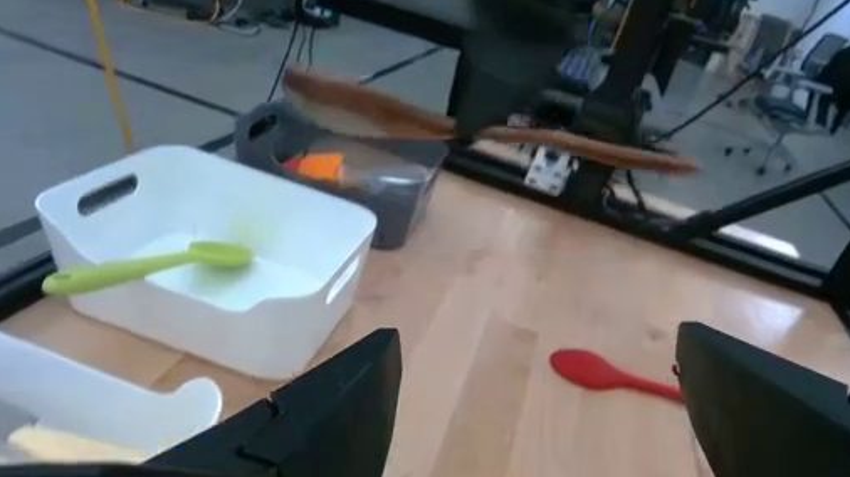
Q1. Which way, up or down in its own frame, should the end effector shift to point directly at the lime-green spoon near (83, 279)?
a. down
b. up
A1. a

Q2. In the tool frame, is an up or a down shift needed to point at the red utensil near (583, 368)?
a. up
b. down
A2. b

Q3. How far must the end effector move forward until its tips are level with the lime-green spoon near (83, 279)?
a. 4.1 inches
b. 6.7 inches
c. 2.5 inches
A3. b

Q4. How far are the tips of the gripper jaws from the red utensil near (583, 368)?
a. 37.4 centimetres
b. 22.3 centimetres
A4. a

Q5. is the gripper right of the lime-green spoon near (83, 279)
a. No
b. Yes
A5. b

